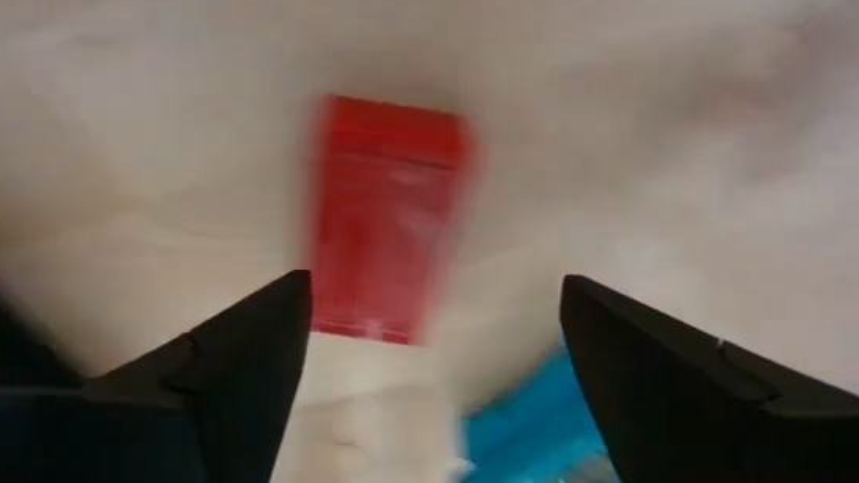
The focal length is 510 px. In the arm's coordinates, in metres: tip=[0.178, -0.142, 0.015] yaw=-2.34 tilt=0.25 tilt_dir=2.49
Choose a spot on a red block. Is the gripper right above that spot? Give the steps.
Red block: pixel (394, 148)
Going straight down, the gripper lands at: (426, 243)
Error right in the image ≈ -0.008 m
Error up in the image ≈ 0.026 m
Image right, in the arm's axes = (cos(yaw), sin(yaw)) = (cos(-2.34), sin(-2.34)) = (-0.696, -0.718)
Image up, in the arm's axes = (-sin(yaw), cos(yaw)) = (0.718, -0.696)
Move = error right * image right + error up * image up = -0.008 * (-0.696, -0.718) + 0.026 * (0.718, -0.696) = (0.024, -0.012) m
New position = tip + move = (0.178, -0.142) + (0.024, -0.012) = (0.202, -0.154) m
Distance to move = sqrt(0.024^2 + (-0.012)^2) = 0.027 m
Lined up (within 0.02 m)? 0.027 >= 0.02, so no
